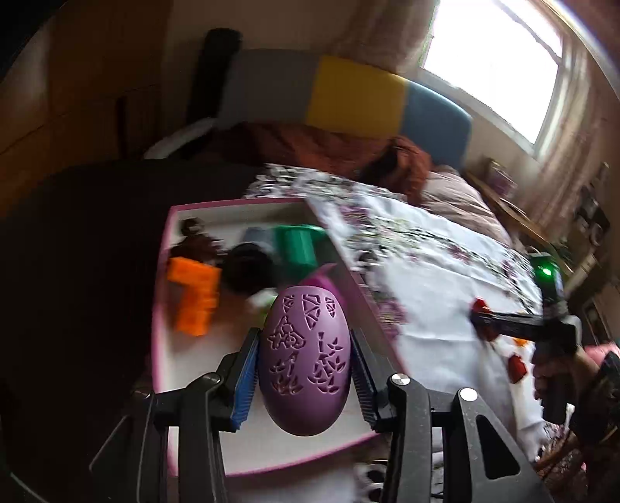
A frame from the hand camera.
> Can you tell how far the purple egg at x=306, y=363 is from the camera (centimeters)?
9.1
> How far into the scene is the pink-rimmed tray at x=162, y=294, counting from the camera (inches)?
7.3
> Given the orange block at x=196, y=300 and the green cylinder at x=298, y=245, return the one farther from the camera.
green cylinder
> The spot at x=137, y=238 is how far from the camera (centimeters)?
25.5
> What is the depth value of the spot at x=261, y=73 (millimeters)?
692
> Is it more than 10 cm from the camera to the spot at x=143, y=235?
Yes
